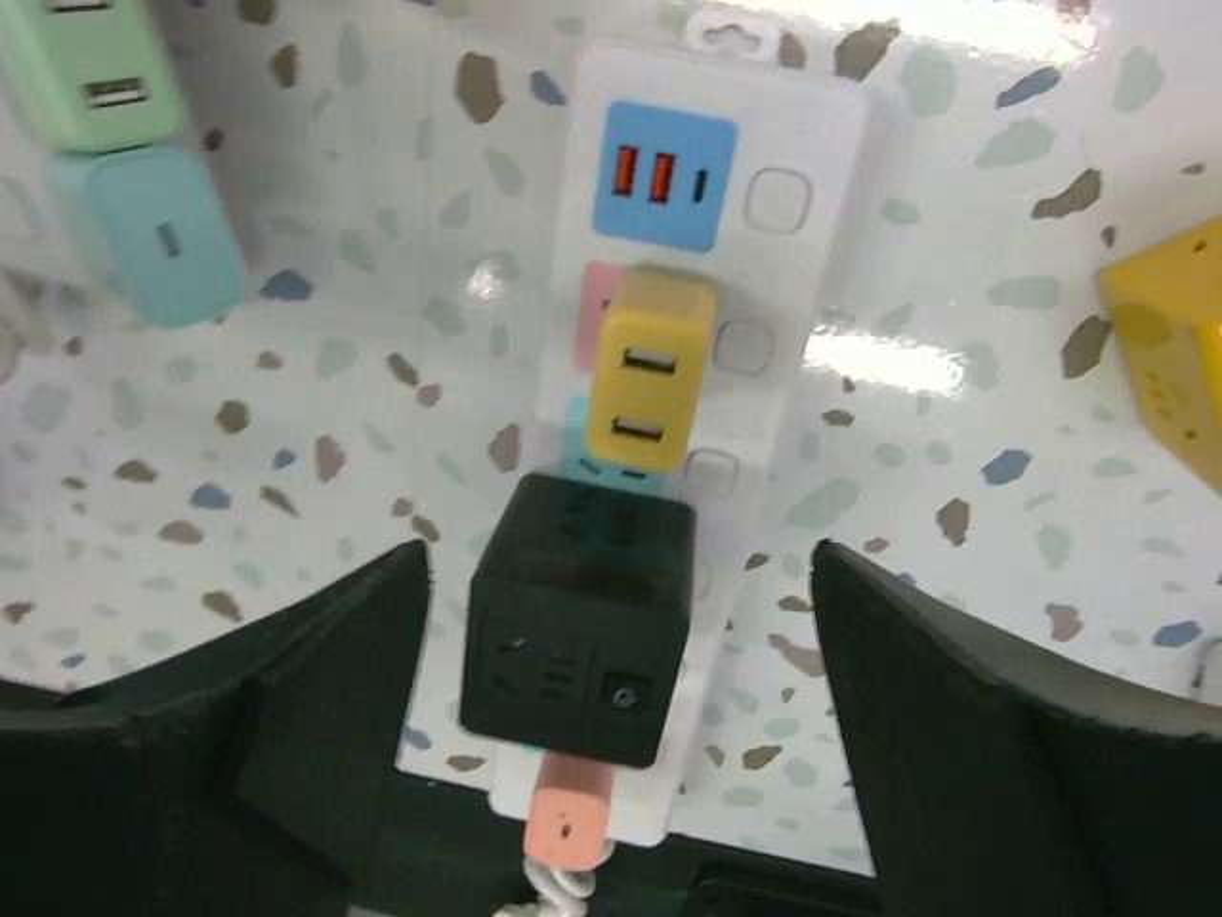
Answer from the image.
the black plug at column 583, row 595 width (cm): 6
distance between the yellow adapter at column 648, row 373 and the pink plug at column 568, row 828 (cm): 17
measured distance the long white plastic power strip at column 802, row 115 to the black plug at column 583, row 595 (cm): 14
